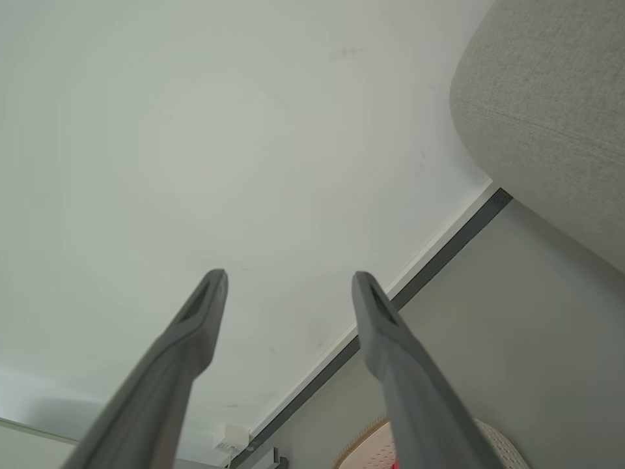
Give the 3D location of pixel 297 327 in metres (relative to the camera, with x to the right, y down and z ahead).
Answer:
(-0.039, 0.231, 0.770)

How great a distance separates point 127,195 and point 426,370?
2.036 ft

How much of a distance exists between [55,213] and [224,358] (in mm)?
503

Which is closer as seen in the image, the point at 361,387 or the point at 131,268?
the point at 131,268

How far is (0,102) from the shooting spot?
462 millimetres

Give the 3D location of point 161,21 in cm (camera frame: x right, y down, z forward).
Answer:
(-21.3, -30.1, 44.7)

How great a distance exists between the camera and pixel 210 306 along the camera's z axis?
0.088 m

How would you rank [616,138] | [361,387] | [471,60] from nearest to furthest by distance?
1. [616,138]
2. [471,60]
3. [361,387]

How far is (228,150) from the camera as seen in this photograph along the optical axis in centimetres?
54.5

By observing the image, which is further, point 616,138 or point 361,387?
point 361,387

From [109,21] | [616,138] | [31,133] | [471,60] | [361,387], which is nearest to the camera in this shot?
[616,138]

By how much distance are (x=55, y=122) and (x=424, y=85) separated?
597 millimetres

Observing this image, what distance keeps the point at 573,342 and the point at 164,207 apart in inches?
27.24

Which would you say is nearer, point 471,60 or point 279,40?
point 471,60

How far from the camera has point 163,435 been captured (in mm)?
58

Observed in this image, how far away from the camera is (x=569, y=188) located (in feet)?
0.829

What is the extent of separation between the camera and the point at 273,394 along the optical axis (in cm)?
89.3

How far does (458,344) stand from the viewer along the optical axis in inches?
23.50

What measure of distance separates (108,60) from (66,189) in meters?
0.239

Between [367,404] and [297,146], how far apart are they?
586 millimetres

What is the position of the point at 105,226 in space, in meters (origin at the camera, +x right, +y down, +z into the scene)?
(-0.398, -0.017, 0.585)

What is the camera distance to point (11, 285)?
620 mm

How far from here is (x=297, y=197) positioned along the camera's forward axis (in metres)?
0.601
